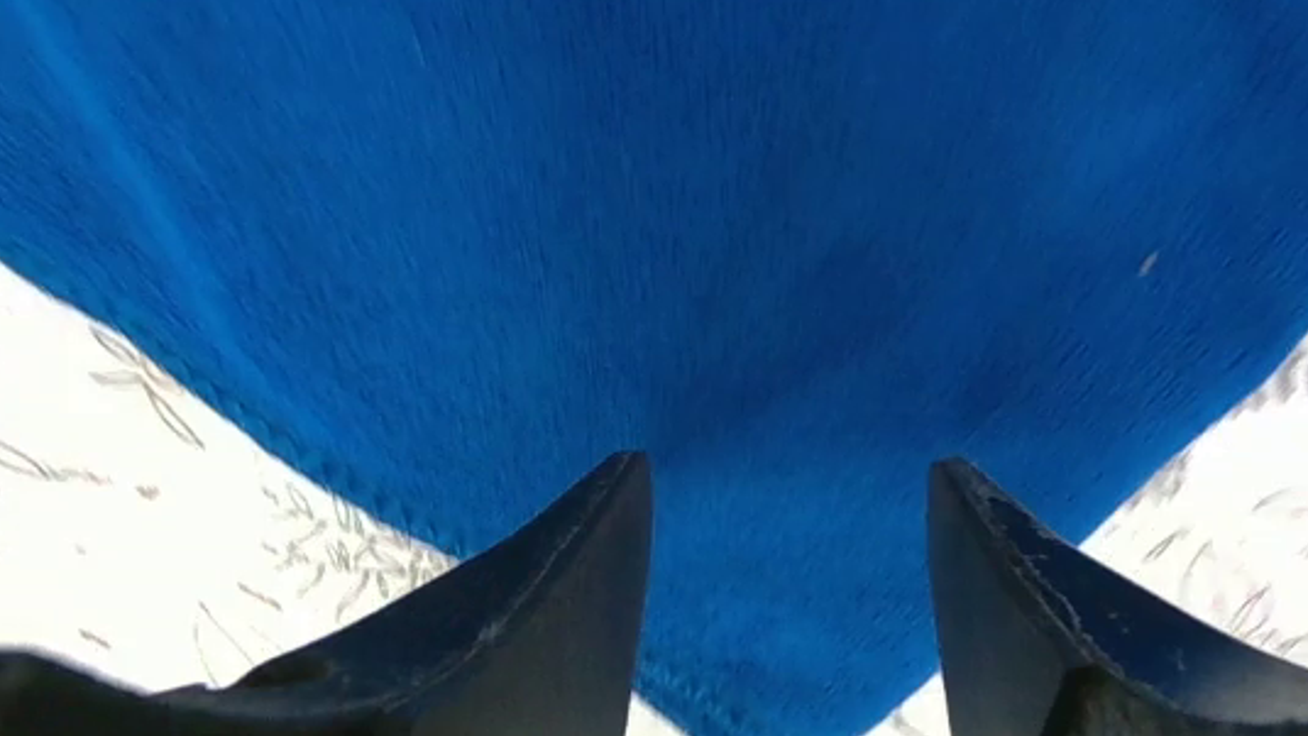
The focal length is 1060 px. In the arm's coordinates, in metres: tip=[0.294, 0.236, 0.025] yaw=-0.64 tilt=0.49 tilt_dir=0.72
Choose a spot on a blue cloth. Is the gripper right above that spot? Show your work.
Blue cloth: pixel (800, 116)
Going straight down, the gripper lands at: (775, 417)
Gap right in the picture ~ 0.004 m
Gap up in the picture ~ 0.047 m
Picture right, in the arm's axes = (cos(yaw), sin(yaw)) = (cos(-0.64), sin(-0.64)) = (0.802, -0.597)
Picture up, in the arm's axes = (-sin(yaw), cos(yaw)) = (0.597, 0.802)
Move = gap right * picture right + gap up * picture up = 0.004 * (0.802, -0.597) + 0.047 * (0.597, 0.802) = (0.031, 0.035) m
New position = tip + move = (0.294, 0.236) + (0.031, 0.035) = (0.325, 0.271) m
Distance to move = sqrt(0.031**2 + 0.035**2) = 0.047 m
Lined up (within 0.02 m)? 0.047 >= 0.02, so no
